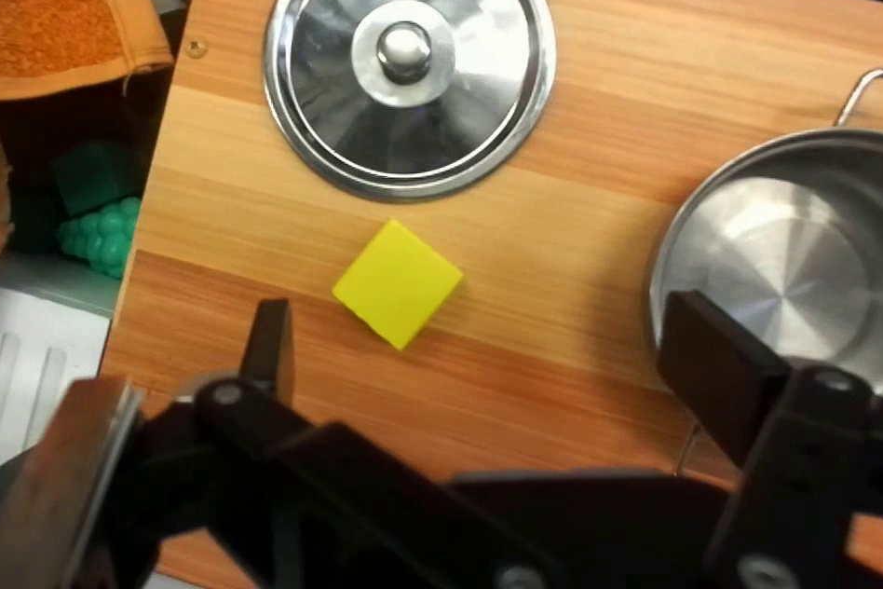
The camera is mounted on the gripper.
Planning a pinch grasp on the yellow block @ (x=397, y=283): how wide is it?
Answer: Something like 33 millimeters.
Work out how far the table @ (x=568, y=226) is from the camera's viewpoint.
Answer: 254 millimeters, roughly.
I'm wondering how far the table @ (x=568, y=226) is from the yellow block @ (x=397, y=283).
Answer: 70 millimeters
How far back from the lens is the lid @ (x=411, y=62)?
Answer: Depth: 250 millimeters.
